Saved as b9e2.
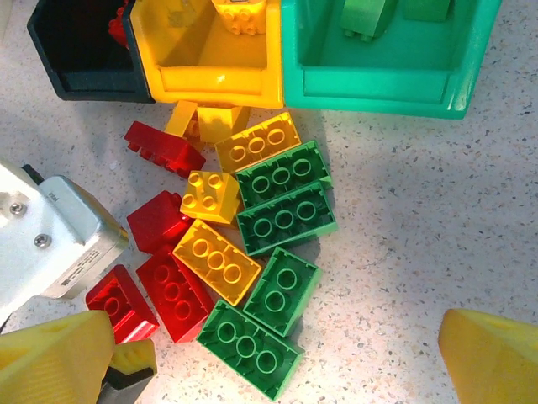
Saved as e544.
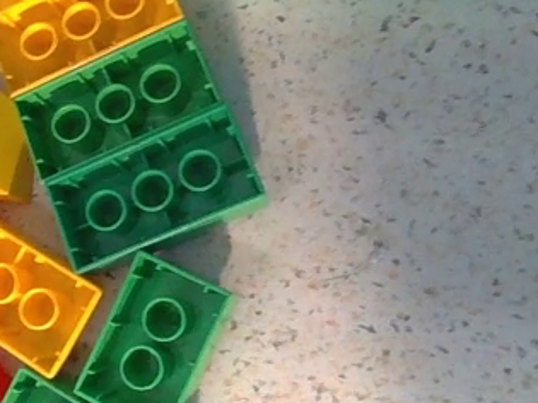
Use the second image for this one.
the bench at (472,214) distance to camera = 22.0 centimetres
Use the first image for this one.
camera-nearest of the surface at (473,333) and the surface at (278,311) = the surface at (473,333)
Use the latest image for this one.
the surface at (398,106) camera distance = 22.7 centimetres
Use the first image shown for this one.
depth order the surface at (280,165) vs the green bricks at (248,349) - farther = the surface at (280,165)
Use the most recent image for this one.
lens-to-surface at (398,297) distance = 21.7 centimetres
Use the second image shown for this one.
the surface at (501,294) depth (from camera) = 21.6 centimetres
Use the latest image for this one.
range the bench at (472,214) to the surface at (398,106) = 4.1 centimetres
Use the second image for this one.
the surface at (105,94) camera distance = 21.2 centimetres
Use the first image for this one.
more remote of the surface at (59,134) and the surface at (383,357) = the surface at (59,134)
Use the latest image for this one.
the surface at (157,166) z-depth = 21.3 centimetres
